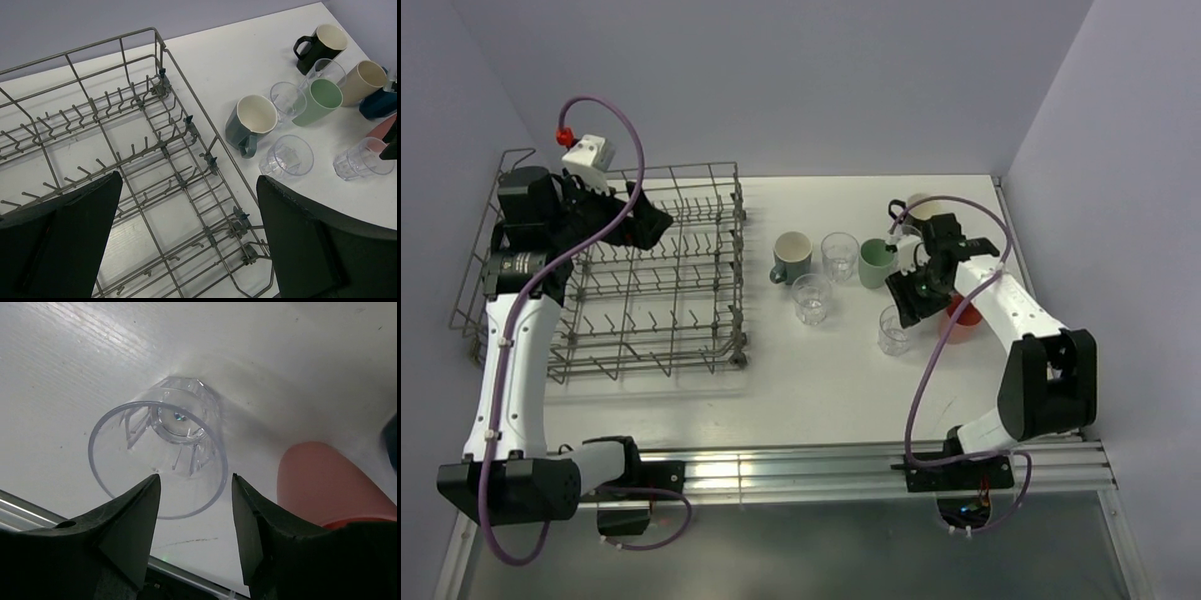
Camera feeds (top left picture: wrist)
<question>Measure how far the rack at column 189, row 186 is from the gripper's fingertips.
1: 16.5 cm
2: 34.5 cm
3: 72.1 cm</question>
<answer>2</answer>
